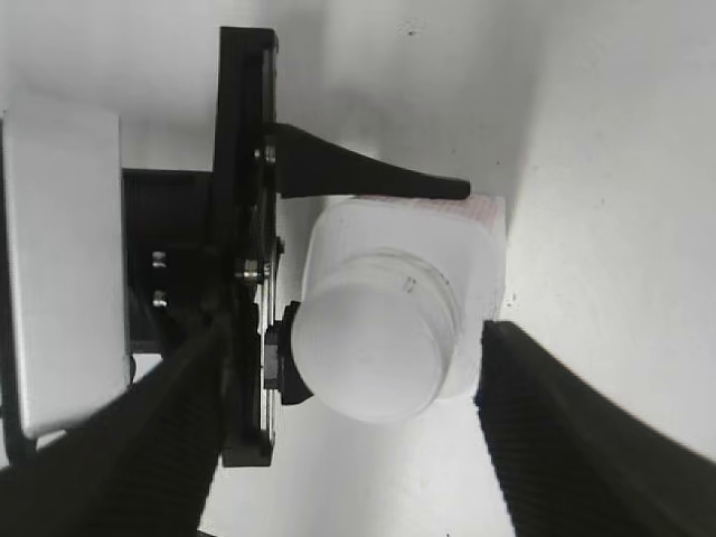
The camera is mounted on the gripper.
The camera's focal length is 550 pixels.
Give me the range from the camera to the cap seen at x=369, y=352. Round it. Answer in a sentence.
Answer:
The cap seen at x=369, y=352 sits 13 centimetres from the camera.
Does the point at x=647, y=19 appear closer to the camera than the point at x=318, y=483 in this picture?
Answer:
yes
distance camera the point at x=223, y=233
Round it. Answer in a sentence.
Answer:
Along the camera's viewing axis, the point at x=223, y=233 is 17 centimetres out.
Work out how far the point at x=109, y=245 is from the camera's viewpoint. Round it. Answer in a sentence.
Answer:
Looking through the camera, the point at x=109, y=245 is about 12 centimetres away.
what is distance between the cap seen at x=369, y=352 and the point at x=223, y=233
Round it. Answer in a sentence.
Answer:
Between the cap seen at x=369, y=352 and the point at x=223, y=233, the distance is 7 centimetres.
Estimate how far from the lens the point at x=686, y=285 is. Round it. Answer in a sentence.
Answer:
The camera sees the point at x=686, y=285 at a depth of 23 centimetres.
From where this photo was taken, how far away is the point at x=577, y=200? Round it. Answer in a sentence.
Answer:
The point at x=577, y=200 appears at a camera distance of 23 centimetres.
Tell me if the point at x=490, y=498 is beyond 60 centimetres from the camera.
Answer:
no
